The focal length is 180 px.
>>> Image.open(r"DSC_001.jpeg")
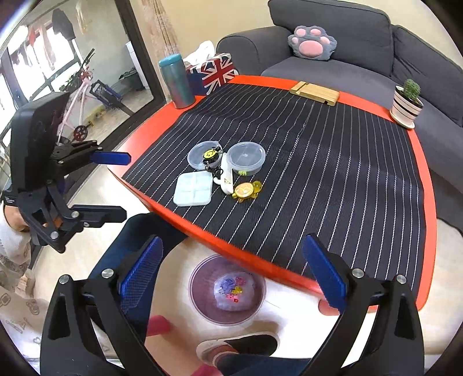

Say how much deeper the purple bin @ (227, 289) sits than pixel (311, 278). About 38.9 centimetres.
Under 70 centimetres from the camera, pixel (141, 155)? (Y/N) Y.
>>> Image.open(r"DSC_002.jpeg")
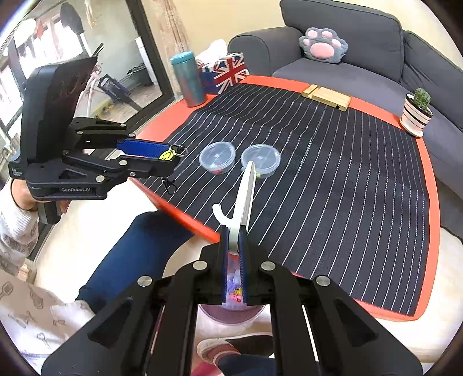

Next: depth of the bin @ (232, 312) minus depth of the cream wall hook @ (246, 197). About 36.5 centimetres.
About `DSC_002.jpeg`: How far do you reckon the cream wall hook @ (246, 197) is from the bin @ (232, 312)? About 55.2 centimetres.
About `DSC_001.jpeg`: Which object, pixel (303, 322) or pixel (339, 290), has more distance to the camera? Pixel (303, 322).
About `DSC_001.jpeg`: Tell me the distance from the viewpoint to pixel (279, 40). About 68.6 centimetres.
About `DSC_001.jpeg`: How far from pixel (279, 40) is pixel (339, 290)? About 106.1 centimetres.
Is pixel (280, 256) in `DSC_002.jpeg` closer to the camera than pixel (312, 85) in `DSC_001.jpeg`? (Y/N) Y.
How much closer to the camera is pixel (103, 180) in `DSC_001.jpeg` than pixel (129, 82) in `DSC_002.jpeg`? 99.8 centimetres.
